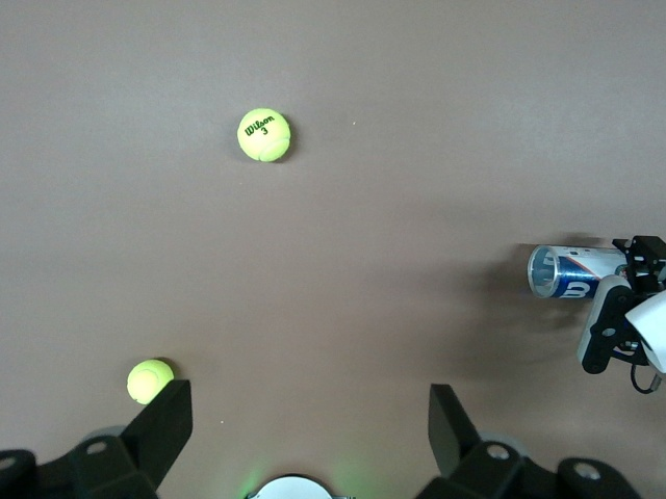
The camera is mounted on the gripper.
Distance of the spot at (644, 162) from the lens?
Approx. 569 mm

How far from the camera would you say the spot at (289, 152) is?
Approx. 578 mm

Quick sanity check: the spot at (634, 64) more than 1000 mm out from the camera? Return a boolean.
False

Estimate the camera's range to the spot at (355, 398).
Approx. 668 mm

